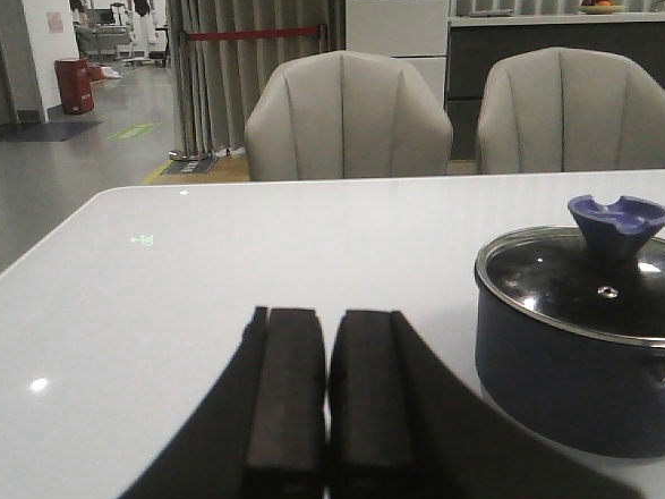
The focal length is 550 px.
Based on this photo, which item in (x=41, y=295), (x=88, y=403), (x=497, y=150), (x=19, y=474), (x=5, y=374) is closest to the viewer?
(x=19, y=474)

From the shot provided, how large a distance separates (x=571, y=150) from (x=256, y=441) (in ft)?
4.631

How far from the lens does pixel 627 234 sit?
343 millimetres

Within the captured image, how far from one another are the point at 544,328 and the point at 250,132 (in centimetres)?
100.2

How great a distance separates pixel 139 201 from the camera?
2.699ft

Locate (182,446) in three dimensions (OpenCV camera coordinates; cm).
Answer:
(-2.1, 2.7, 7.9)

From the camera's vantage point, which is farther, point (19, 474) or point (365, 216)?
point (365, 216)

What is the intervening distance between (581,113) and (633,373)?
115.4cm

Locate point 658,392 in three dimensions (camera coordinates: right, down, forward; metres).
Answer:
(0.171, 0.075, 0.299)

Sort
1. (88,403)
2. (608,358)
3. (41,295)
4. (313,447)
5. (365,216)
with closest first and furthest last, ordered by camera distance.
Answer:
(313,447)
(608,358)
(88,403)
(41,295)
(365,216)

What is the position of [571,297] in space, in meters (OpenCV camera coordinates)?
(0.149, 0.030, 0.350)

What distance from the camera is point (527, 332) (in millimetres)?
352

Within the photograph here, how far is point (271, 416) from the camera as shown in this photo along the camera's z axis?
3.37 inches

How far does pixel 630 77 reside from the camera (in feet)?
4.184

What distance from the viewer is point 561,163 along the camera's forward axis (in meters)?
1.349

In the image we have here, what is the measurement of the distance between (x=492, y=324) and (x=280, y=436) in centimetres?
32.6

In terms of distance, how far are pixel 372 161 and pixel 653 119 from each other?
0.638 meters

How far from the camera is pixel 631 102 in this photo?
1.269m

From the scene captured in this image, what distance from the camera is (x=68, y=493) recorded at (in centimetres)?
34.0

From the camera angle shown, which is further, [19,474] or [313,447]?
[19,474]

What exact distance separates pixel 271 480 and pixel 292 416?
0.011 meters

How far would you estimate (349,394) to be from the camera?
93 mm
